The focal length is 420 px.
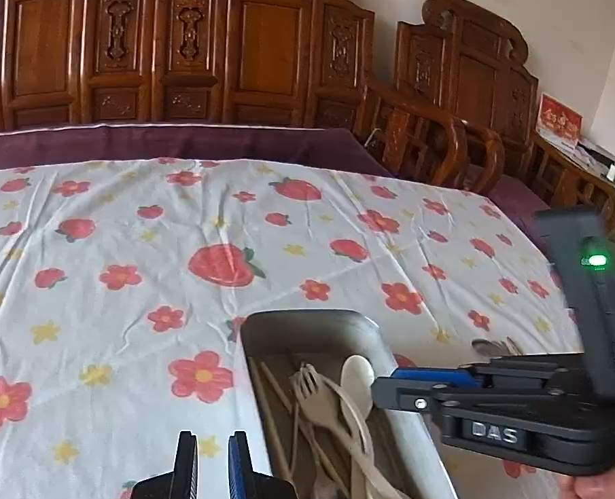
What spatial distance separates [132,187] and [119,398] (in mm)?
371

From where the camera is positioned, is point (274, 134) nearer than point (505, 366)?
No

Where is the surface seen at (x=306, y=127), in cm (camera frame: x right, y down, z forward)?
(1.2, -40.9, 136.2)

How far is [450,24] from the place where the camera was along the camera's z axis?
1364mm

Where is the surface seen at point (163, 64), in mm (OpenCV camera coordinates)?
(-402, -594, 1154)

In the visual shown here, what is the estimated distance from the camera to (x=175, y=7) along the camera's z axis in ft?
3.64

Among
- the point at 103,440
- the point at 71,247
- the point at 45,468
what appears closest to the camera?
the point at 45,468

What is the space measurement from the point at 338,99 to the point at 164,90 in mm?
558

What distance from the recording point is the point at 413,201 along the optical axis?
752 millimetres

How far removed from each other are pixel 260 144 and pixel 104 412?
0.96 m

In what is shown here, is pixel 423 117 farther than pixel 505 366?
Yes

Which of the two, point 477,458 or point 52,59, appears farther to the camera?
point 52,59

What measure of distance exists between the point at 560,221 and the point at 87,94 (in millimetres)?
1313

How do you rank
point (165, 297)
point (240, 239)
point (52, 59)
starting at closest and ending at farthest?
point (165, 297) < point (240, 239) < point (52, 59)

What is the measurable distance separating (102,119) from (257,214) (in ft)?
2.91

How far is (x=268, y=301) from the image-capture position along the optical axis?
424 mm

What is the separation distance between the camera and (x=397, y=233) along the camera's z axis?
624 mm

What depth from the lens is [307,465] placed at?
0.28 m

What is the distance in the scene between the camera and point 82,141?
3.248 feet

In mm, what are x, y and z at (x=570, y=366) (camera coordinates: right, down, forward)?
(161, 57, 208)

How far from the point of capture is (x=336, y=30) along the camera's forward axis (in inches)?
50.16

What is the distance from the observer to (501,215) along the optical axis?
0.85 metres

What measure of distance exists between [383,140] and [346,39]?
39.0 centimetres
